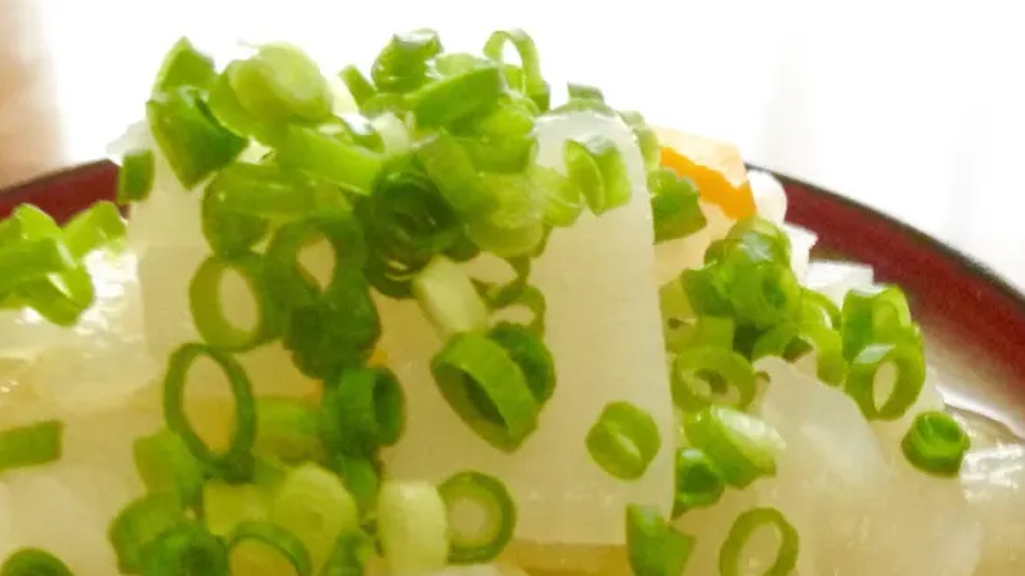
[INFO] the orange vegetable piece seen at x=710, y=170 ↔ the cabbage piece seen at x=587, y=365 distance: 4.2 cm
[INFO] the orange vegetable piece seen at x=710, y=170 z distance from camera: 24.2 cm
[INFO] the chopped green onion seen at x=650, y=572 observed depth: 20.2 cm
